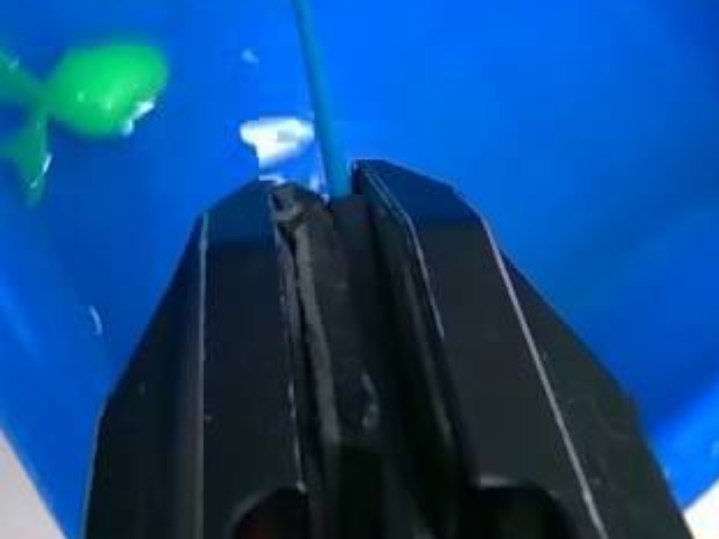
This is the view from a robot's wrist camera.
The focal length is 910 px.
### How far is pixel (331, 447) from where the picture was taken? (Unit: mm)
64 mm

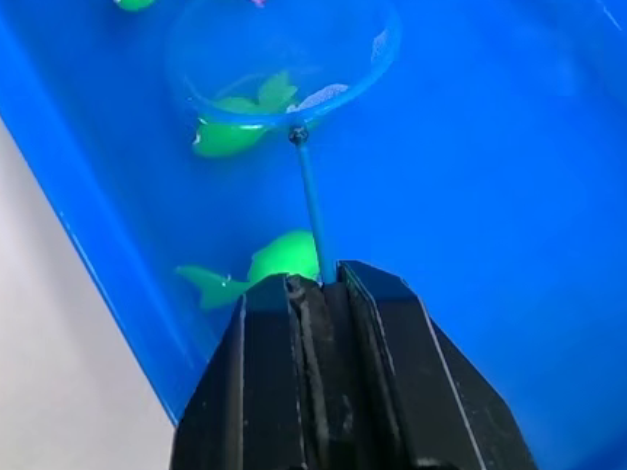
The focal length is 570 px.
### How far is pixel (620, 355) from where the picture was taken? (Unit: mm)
180 mm

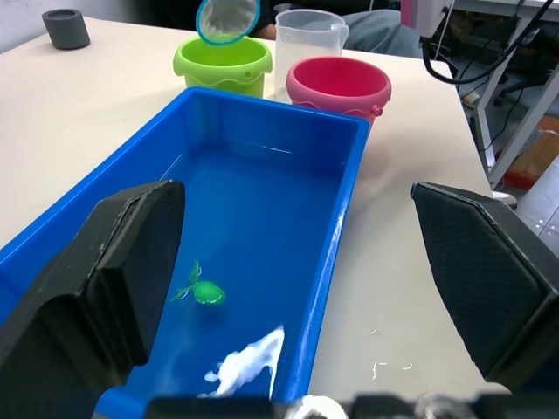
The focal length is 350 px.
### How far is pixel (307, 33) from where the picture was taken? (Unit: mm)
434 mm

